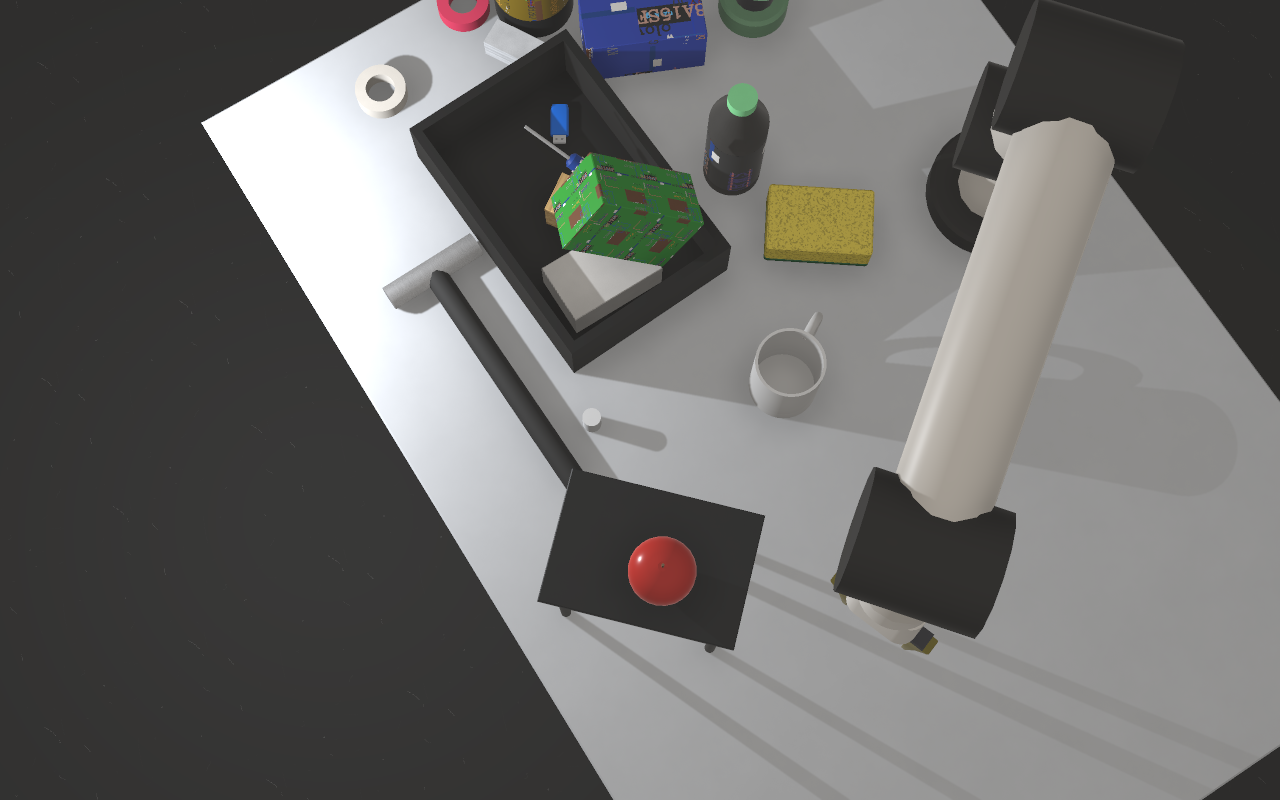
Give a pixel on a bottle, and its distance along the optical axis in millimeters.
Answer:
[735, 141], 1673 millimeters

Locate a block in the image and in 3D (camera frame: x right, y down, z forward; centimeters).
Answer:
(509, 42), at (-14.3, -39.1, 181.7)

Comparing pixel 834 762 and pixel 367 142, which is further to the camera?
pixel 367 142

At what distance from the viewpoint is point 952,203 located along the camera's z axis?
5.800 feet

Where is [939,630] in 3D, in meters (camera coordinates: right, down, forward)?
(0.305, 0.235, 1.692)

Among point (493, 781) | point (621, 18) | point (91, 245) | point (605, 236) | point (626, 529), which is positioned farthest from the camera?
point (91, 245)

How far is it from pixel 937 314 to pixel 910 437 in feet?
1.546

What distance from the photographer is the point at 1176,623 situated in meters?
1.695

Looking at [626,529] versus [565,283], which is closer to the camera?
[626,529]

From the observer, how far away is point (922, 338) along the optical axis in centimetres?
176.7

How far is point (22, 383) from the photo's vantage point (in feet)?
8.405

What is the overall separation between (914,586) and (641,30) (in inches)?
29.47

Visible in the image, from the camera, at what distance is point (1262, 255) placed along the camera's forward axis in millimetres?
2627

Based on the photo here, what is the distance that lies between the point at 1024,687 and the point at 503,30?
891mm

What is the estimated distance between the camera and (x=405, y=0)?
8.940ft

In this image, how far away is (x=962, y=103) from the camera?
1834 millimetres

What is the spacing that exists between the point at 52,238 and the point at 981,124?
1622 millimetres

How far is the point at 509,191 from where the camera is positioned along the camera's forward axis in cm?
180.2

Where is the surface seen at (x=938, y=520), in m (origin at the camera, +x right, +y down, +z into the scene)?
(0.233, 0.094, 1.295)
